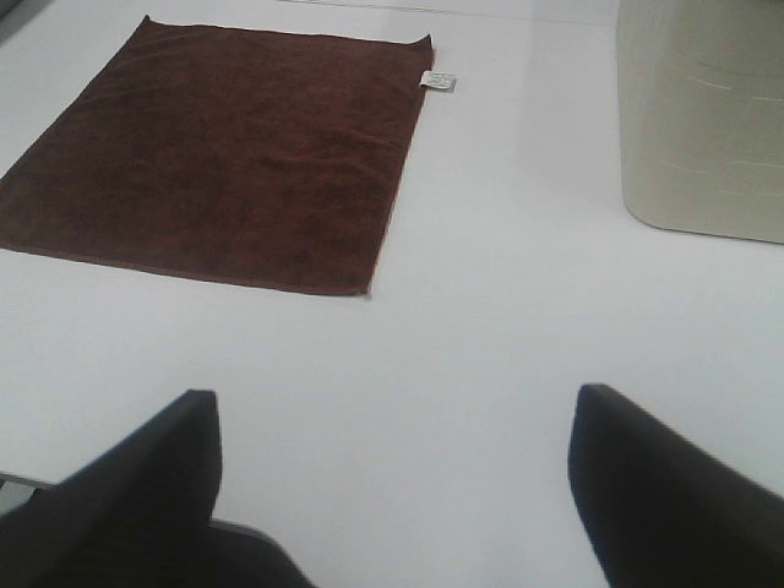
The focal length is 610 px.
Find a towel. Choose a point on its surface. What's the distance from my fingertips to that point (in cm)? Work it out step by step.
Where the fingertips would meet: at (393, 431), depth ≈ 12.0 cm
Towel: at (221, 154), depth ≈ 54.8 cm
Forward = object depth - fingertip depth = 54.8 - 12.0 = 42.8 cm
Right of the fingertips ≈ -15.3 cm
Down from the fingertips ≈ -13.6 cm
Total distance = sqrt(forward^2 + right^2 + down^2) = sqrt(42.8^2 + (-15.3)^2 + (-13.6)^2) = 47.4 cm
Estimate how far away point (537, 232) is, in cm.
48.3
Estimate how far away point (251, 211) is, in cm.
50.2
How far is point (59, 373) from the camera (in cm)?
41.1
